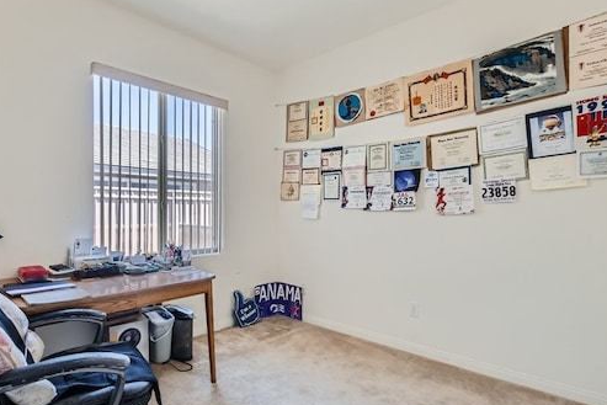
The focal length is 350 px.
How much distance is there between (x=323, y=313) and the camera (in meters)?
3.50

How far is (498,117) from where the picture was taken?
102 inches

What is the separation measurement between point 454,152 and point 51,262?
298 cm

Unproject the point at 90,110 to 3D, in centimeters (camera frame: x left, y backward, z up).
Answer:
(155, -244, 67)

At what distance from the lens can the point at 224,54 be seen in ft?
11.2

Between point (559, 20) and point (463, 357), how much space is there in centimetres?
234

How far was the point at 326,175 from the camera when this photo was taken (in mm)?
3511

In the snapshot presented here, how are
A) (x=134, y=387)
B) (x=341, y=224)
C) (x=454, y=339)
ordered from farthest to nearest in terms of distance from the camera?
(x=341, y=224) > (x=454, y=339) > (x=134, y=387)

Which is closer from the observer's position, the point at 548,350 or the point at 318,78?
the point at 548,350

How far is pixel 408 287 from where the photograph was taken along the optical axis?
297 centimetres

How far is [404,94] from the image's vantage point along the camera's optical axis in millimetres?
3025

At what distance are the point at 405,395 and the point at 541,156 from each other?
5.70 ft

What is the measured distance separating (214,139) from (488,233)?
242cm

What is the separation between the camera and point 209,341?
227cm

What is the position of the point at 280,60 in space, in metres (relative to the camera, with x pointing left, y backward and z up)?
(0.26, -3.70, 1.47)

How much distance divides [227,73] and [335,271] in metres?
2.20

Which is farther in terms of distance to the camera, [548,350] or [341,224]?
[341,224]

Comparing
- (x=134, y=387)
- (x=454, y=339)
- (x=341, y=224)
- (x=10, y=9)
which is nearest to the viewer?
(x=134, y=387)

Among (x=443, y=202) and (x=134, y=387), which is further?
(x=443, y=202)

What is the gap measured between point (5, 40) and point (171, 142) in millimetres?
1270

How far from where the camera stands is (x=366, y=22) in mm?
3045

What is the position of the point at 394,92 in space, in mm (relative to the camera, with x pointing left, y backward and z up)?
(-753, -3086, 922)

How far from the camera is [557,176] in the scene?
7.75ft
